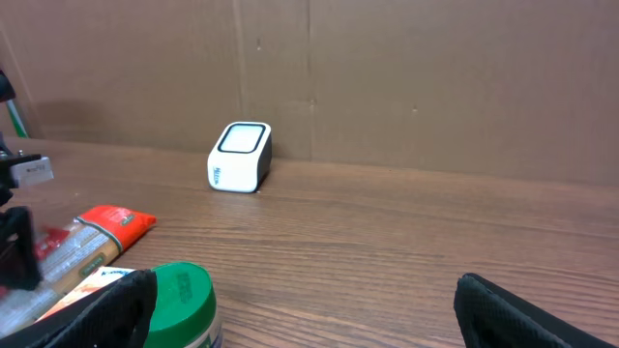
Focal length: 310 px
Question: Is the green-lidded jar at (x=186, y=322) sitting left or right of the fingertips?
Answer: Left.

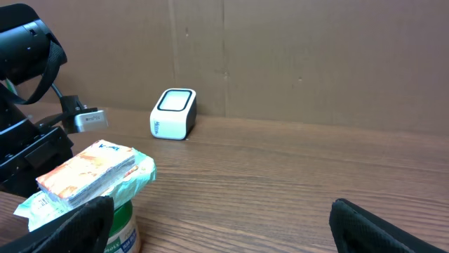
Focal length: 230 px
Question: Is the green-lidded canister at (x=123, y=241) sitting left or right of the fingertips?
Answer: Left.

